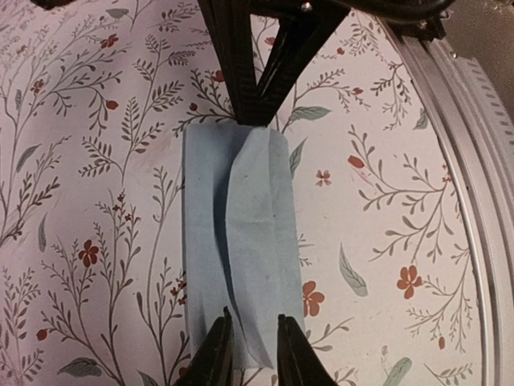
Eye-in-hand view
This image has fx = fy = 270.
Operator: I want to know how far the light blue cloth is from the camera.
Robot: 13.6 centimeters
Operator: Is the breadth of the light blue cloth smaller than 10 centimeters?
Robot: Yes
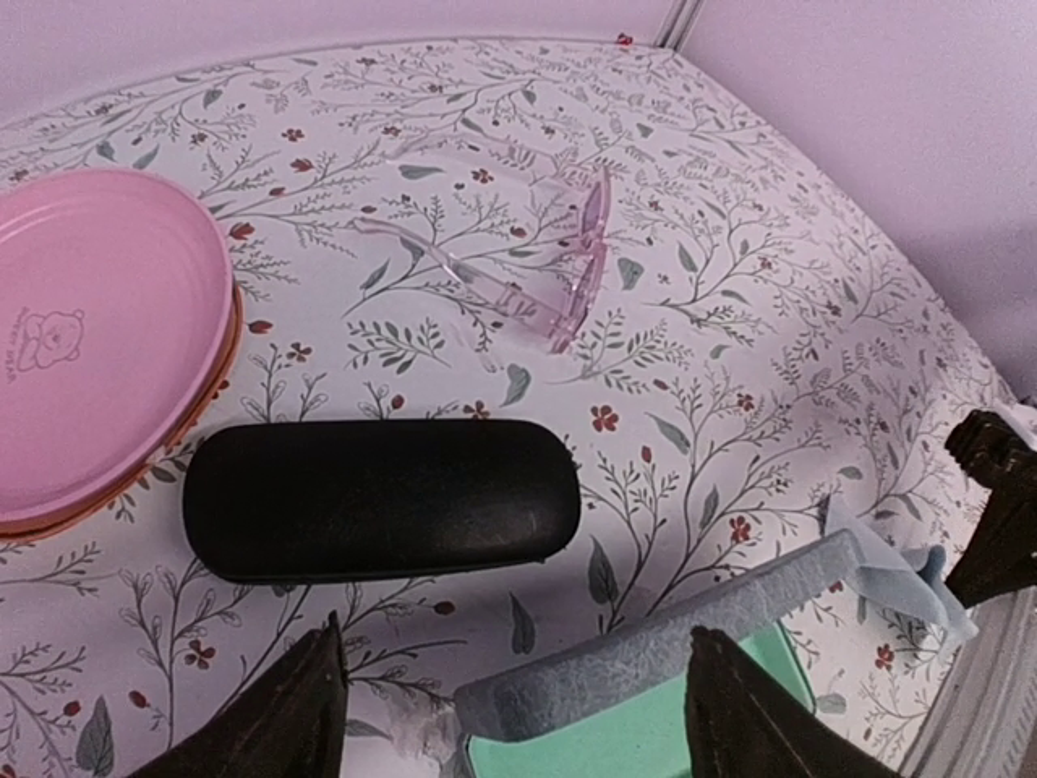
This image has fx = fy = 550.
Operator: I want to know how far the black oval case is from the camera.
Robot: 18.9 centimeters
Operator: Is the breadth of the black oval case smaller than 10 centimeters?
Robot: Yes
